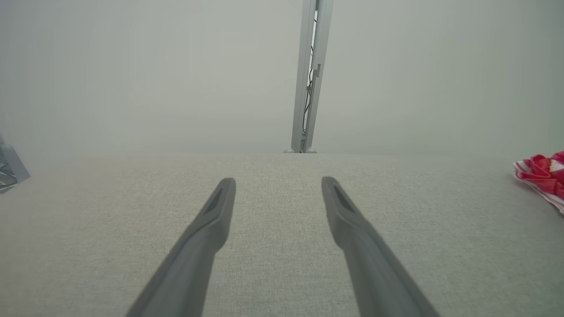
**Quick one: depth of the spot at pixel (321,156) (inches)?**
about 16.3 inches

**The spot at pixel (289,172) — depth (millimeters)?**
about 349 millimeters

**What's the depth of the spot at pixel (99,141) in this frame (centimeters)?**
about 65.3 centimeters

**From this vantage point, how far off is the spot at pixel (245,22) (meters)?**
about 0.535 meters

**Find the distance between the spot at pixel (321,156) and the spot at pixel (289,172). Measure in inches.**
about 3.8 inches

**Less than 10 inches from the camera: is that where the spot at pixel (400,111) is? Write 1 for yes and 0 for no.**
0

